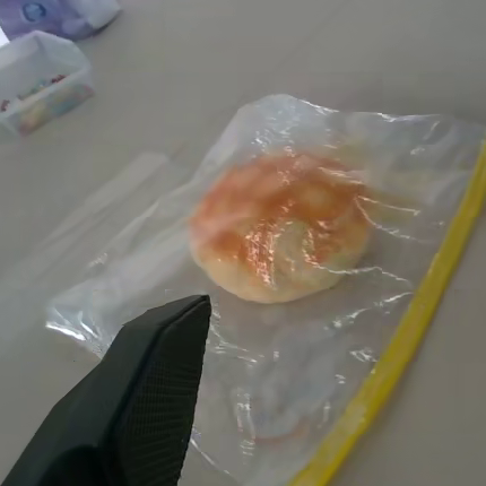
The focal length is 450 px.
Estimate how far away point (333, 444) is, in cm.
16.3
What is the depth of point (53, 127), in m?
0.388
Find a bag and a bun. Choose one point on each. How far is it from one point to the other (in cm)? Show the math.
Bag: pixel (313, 220), depth ≈ 20.8 cm
Bun: pixel (280, 228), depth ≈ 20.8 cm
Difference across the image ≈ 1.6 cm
Depth difference = 20.8 - 20.8 = 0.0 cm
Total distance = √(difference across the image² + depth difference²) = √(1.6² + 0.0²) = 1.6 cm
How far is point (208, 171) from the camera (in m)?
0.272
